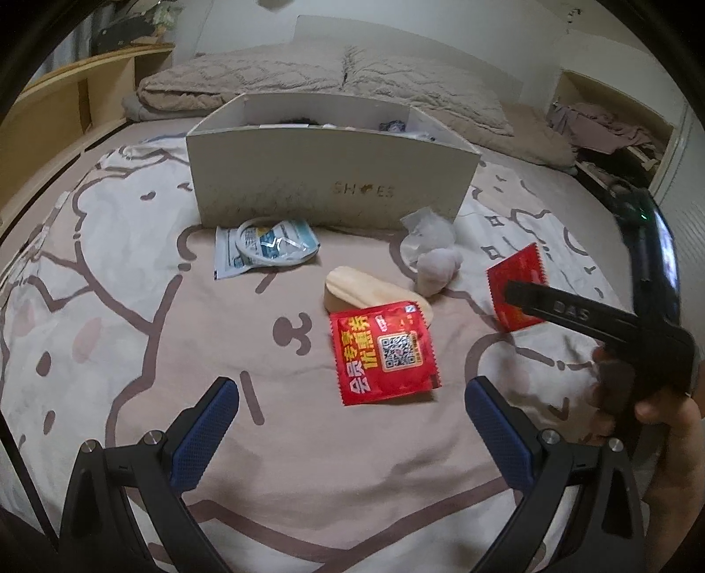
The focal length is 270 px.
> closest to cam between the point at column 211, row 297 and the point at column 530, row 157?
point at column 211, row 297
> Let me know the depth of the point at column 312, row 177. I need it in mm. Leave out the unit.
244
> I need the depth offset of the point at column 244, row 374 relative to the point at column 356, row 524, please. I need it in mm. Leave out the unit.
55
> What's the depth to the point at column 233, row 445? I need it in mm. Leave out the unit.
131
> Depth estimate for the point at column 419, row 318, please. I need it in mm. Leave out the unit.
180
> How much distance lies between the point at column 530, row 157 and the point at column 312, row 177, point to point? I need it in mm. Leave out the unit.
1083
